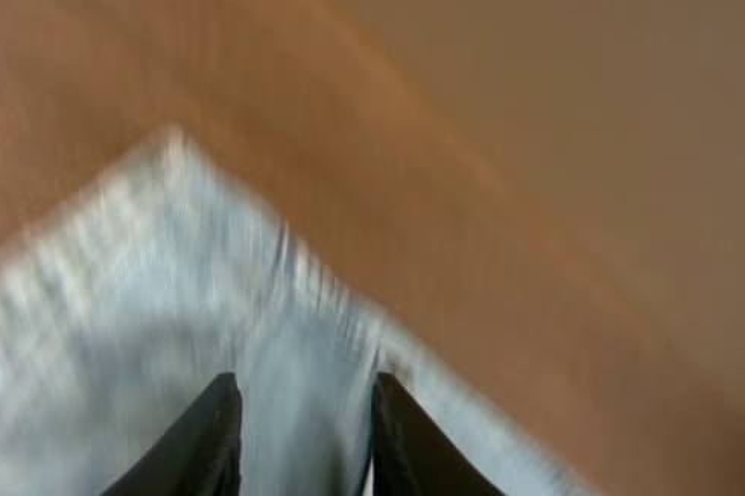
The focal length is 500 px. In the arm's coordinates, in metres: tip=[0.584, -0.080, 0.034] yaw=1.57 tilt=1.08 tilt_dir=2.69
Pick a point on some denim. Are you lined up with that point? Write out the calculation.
Denim: pixel (25, 382)
Where the gripper would land if lowered straight down: (194, 413)
Error right in the picture ≈ -0.041 m
Error up in the picture ≈ 0.004 m
Picture right, in the arm's axes = (cos(yaw), sin(yaw)) = (cos(1.57), sin(1.57)) = (0.001, 1.000)
Picture up, in the arm's axes = (-sin(yaw), cos(yaw)) = (-1.000, 0.001)
Move = error right × picture right + error up × picture up = -0.041 × (0.001, 1.000) + 0.004 × (-1.000, 0.001) = (-0.004, -0.041) m
Target = tip + move = (0.584, -0.080) + (-0.004, -0.041) = (0.580, -0.121) m
Length of the move = √((-0.004)² + (-0.041)²) = 0.041 m
Lined up (within 0.02 m)? 0.041 ≥ 0.02, so no
